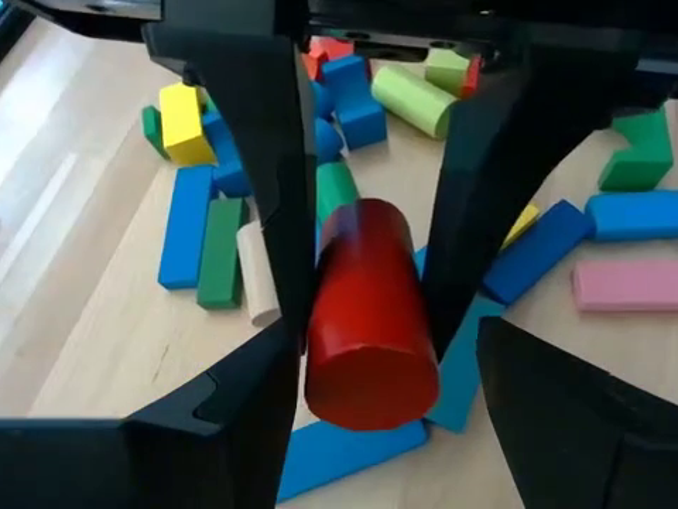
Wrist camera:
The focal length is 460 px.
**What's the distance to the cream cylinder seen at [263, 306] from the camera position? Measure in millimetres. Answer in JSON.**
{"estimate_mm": 271}

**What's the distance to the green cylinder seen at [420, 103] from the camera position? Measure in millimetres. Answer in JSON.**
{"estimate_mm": 304}

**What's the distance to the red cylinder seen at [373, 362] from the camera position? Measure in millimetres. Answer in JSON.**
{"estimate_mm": 93}

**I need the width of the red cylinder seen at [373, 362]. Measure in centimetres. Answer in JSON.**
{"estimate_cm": 2.6}

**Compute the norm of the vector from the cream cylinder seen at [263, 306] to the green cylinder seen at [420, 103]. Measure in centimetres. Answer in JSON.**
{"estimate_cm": 16.8}

